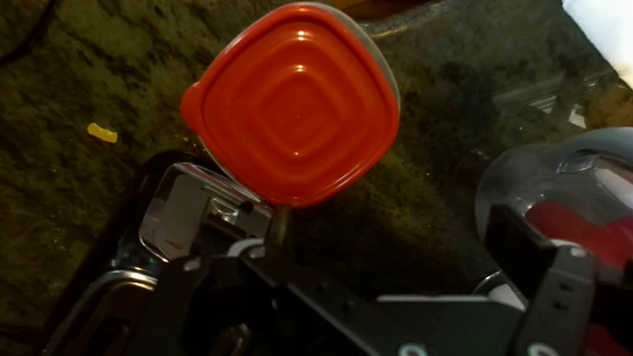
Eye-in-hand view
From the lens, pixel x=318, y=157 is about 33.0 centimetres away.
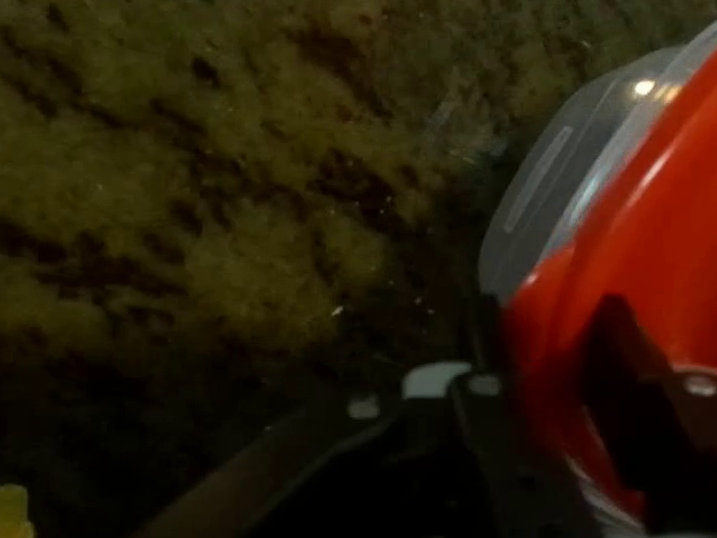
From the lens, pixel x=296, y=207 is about 27.2 centimetres away.
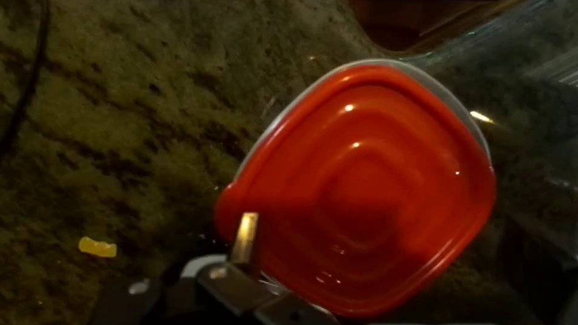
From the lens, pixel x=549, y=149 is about 39.4 centimetres away.
